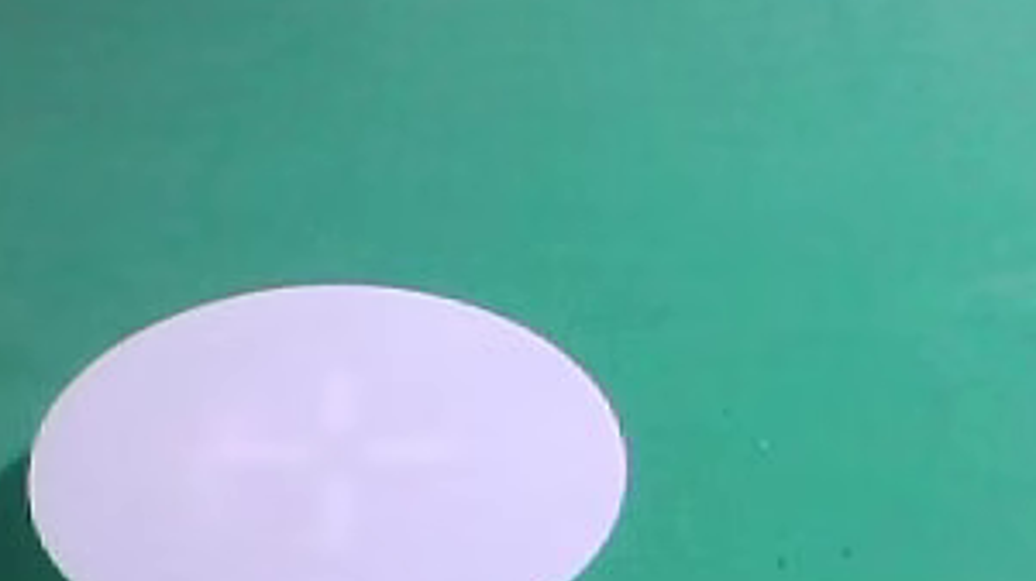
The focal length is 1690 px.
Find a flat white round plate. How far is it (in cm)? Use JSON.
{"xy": [325, 472], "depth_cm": 34.5}
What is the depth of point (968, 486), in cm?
34.4
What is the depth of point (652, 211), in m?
0.434
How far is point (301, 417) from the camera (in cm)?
35.8
